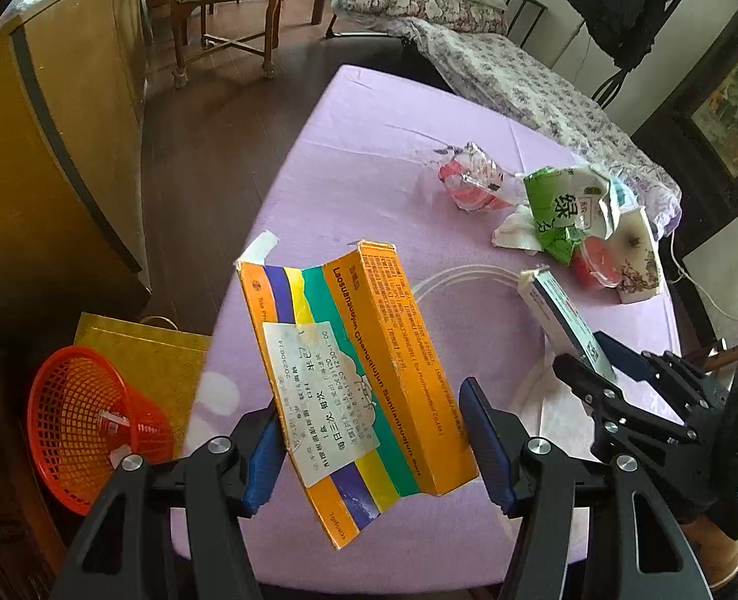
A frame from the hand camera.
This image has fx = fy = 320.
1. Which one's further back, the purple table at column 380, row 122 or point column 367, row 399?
purple table at column 380, row 122
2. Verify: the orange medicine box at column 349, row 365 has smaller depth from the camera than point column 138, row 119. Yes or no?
yes
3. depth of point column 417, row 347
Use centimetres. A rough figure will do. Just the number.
12
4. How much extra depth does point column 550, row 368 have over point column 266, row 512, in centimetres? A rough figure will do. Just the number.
7
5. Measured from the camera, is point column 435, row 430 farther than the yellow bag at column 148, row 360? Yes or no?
no
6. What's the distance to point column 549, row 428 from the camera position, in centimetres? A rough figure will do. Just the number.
19
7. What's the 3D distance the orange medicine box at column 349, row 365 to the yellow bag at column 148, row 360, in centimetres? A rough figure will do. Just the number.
51
